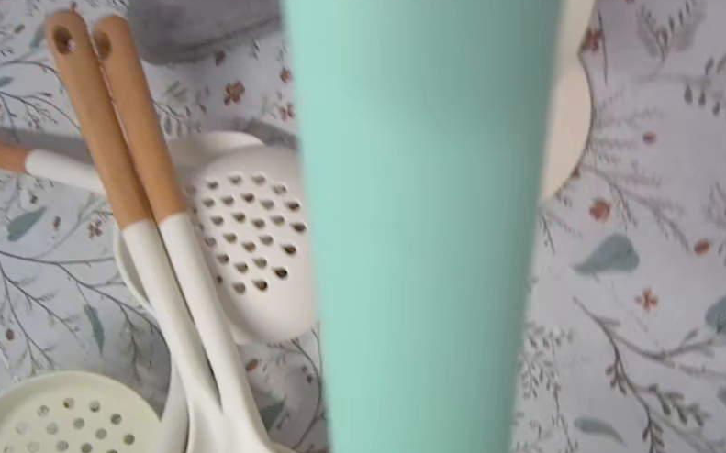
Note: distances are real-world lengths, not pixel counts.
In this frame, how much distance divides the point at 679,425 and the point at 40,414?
1.070ft

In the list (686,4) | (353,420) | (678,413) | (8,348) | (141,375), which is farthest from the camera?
(8,348)

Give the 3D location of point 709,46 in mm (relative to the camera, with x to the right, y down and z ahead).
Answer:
(198, -97, 330)

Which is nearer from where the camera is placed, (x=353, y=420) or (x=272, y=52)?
(x=353, y=420)

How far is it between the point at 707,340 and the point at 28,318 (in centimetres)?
40.8

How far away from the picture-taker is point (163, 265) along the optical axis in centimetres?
34.8

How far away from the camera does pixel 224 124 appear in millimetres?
423

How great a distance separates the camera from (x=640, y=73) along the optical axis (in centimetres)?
33.9

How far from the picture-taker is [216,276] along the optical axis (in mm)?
346

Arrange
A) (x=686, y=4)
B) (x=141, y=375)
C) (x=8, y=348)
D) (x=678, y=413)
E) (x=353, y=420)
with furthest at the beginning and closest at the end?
(x=8, y=348)
(x=141, y=375)
(x=686, y=4)
(x=678, y=413)
(x=353, y=420)

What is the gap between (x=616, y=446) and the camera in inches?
11.58

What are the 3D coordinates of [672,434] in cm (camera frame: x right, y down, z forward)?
(14.7, 9.1, 28.7)

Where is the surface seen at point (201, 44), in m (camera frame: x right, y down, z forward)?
(-0.109, -0.118, 0.425)

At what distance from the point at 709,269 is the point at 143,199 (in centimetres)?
30.2

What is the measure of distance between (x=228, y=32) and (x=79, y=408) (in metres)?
0.231

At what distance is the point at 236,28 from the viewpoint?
0.417 meters

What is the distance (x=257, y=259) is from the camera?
0.348 meters

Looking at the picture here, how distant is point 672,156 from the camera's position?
0.321 meters

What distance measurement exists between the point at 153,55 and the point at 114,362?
0.193 metres

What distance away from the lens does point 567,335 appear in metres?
0.314

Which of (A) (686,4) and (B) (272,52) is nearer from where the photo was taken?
(A) (686,4)

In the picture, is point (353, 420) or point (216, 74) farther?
point (216, 74)

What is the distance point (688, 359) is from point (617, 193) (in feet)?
0.283
